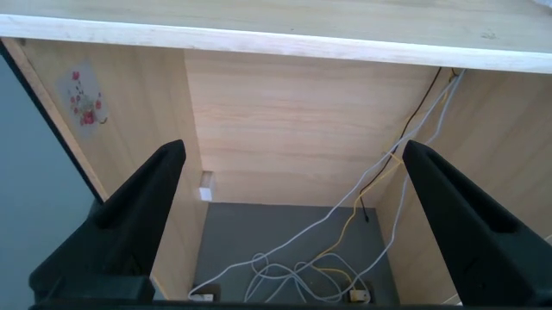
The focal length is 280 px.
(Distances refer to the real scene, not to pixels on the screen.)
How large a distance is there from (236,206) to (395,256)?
0.645 m

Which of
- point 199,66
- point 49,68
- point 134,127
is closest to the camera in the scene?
point 49,68

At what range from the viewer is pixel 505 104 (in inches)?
25.32

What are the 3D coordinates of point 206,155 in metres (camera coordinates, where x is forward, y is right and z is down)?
(1.024, -0.246, -0.026)

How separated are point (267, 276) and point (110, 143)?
0.803 metres

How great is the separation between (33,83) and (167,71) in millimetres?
384

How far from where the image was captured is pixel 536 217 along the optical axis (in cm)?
57.1

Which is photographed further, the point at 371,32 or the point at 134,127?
the point at 134,127

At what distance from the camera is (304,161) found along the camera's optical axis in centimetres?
105.9

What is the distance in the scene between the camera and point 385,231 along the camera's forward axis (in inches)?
46.04

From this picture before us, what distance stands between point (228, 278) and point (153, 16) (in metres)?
0.970

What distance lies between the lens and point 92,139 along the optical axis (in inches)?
14.55

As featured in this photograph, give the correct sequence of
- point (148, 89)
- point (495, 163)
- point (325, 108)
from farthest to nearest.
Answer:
point (325, 108), point (495, 163), point (148, 89)

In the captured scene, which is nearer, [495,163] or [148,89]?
[148,89]

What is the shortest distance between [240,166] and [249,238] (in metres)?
0.290

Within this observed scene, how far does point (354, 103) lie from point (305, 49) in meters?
0.695

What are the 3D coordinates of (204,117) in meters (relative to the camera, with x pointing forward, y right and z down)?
(0.904, -0.223, -0.141)

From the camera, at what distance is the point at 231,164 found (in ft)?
3.496

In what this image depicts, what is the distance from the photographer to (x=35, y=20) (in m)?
0.216

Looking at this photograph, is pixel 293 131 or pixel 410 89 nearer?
pixel 410 89

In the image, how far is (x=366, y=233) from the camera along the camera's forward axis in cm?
118.9

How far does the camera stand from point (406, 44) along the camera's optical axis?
0.226 m

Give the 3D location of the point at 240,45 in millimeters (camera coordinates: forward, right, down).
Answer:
(226, -28, -92)
